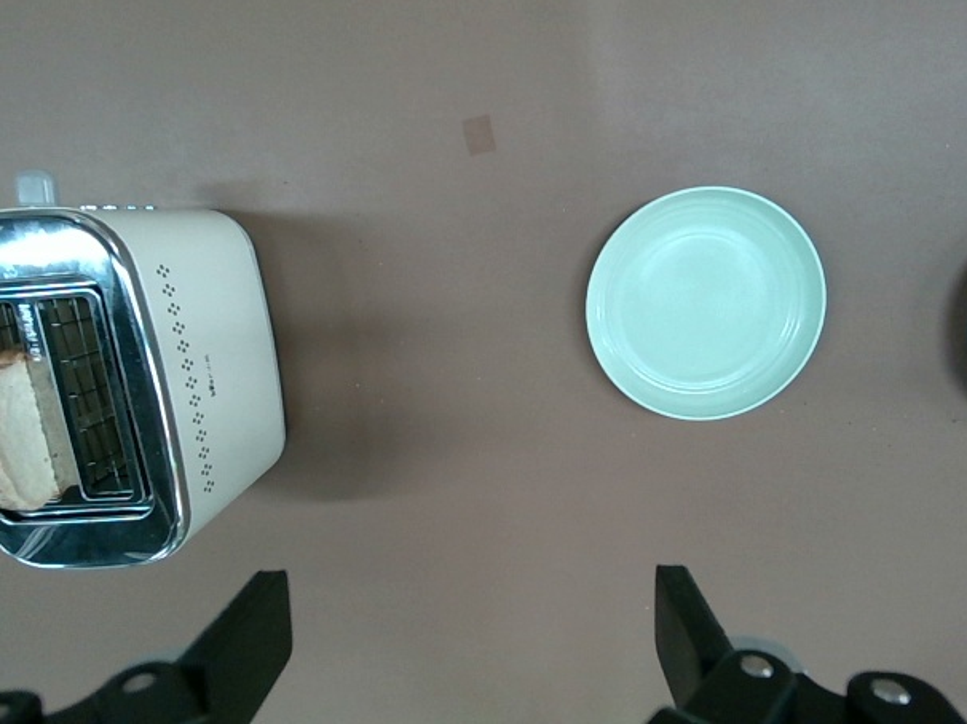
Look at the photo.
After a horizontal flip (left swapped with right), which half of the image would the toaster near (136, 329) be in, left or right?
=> right
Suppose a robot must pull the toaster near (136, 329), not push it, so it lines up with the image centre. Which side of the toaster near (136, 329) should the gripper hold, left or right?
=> right
